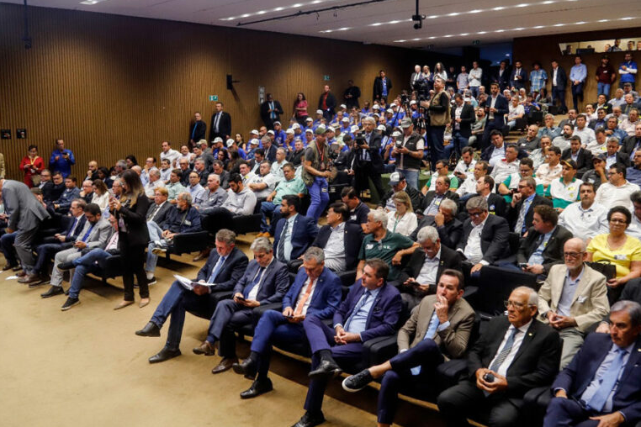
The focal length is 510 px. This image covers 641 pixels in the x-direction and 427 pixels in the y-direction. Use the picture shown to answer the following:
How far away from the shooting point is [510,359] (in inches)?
114

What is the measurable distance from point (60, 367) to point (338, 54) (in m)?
14.0

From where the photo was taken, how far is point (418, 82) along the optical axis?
9.99 m

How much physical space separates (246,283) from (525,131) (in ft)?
30.5

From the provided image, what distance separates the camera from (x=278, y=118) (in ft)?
47.4

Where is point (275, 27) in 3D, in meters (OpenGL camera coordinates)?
(-1.19, 4.95, -13.52)

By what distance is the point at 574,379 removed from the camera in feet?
8.98

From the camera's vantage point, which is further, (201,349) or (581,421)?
(201,349)

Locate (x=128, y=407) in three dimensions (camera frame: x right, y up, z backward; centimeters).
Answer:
(-133, -134, -370)

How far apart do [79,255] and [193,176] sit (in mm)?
2206

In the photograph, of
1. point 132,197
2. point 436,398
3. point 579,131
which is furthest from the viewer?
point 579,131

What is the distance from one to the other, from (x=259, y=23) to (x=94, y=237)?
27.9ft

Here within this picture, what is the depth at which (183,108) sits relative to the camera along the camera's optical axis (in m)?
12.7

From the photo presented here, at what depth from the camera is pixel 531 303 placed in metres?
2.88

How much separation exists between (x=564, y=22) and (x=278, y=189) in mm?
9888

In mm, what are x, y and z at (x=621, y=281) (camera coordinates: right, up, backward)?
(2096, -472, -3498)

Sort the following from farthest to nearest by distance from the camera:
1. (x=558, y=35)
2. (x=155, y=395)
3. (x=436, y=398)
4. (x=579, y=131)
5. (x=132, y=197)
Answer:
(x=558, y=35) → (x=579, y=131) → (x=132, y=197) → (x=155, y=395) → (x=436, y=398)

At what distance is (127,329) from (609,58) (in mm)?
15322

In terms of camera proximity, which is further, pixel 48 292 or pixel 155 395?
pixel 48 292

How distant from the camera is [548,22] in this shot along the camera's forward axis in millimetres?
12774

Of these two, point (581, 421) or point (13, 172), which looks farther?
point (13, 172)

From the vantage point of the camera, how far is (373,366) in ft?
10.5

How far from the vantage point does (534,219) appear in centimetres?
418
